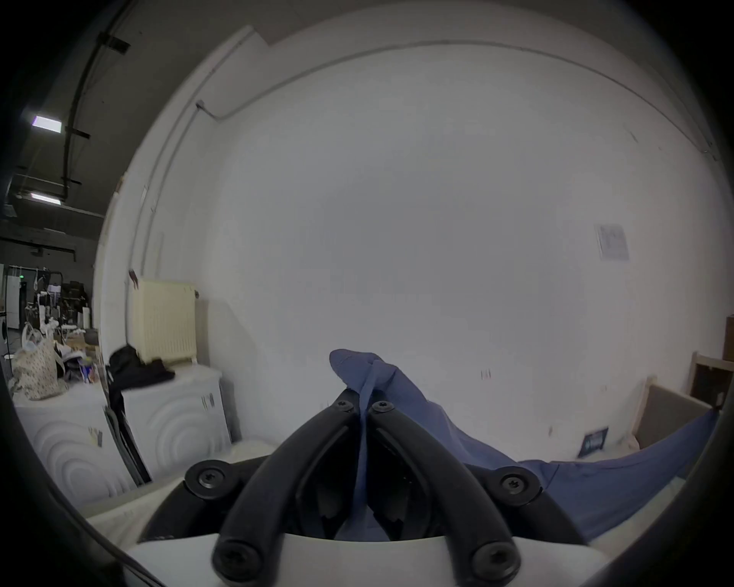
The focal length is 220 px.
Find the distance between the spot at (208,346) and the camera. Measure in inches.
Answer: The camera is 44.9 inches from the spot at (208,346).
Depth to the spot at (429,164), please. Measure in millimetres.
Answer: Close to 785 millimetres.
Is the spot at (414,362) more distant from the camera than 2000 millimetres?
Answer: no
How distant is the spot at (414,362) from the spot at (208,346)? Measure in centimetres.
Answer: About 126.3 centimetres apart.
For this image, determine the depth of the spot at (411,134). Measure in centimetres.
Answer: Depth: 81.4 centimetres.
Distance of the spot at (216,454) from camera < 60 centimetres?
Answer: no
